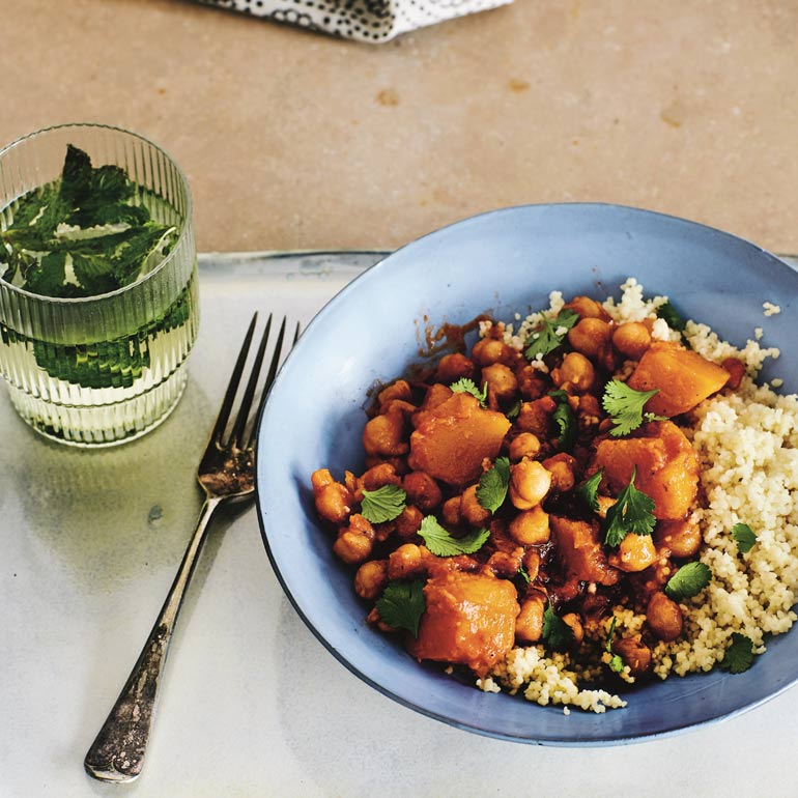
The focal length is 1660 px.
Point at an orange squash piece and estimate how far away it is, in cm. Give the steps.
Location: (466, 620)
Edges: (410, 653), (515, 590)
Span in the image = √((515 - 410)² + (653 - 590)²) = 122 px
Real span ≈ 4.0 cm
Depth = focal length × real span / span in the image = 1660 × 4.0 / 122 = 54.4 cm
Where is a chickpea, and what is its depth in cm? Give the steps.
Location: (331, 496)
Edges: (317, 471), (343, 522)
Span in the image = √((343 - 317)² + (522 - 471)²) = 57 px
Real span ≈ 2.0 cm
Depth = focal length × real span / span in the image = 1660 × 2.0 / 57 = 58.2 cm
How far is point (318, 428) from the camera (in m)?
0.600
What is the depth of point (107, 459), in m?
0.637
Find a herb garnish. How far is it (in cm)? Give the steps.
Location: (629, 514)
Edges: (611, 546), (636, 469)
Span in the image = √((636 - 611)² + (546 - 469)²) = 81 px
Real span ≈ 2.7 cm
Depth = focal length × real span / span in the image = 1660 × 2.7 / 81 = 55.3 cm
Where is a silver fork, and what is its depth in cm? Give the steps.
Location: (217, 487)
Edges: (109, 777), (283, 321)
Span in the image = √((283 - 109)² + (777 - 321)²) = 488 px
Real span ≈ 17.0 cm
Depth = focal length × real span / span in the image = 1660 × 17.0 / 488 = 57.8 cm
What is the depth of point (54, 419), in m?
0.629
